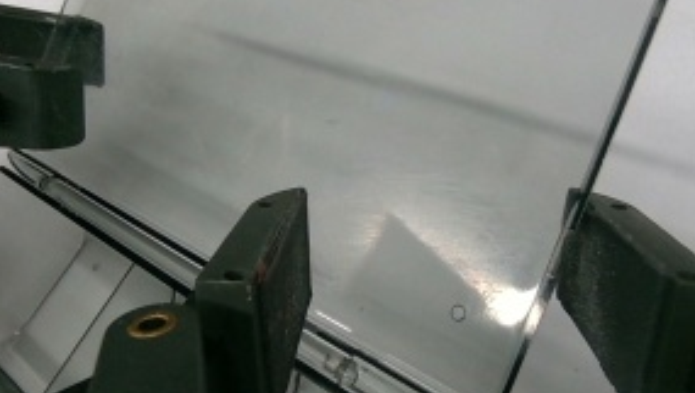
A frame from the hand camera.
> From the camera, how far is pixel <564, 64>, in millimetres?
170
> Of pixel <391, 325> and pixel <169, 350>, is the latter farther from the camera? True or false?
false
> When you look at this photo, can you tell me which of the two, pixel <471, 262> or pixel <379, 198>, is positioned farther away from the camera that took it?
pixel <379, 198>
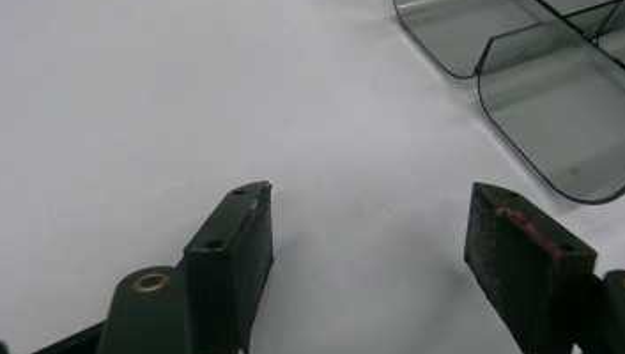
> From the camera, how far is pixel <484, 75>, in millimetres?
137
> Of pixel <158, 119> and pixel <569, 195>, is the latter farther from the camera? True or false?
false
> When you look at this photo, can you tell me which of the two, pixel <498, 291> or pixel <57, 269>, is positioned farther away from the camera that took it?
pixel <57, 269>
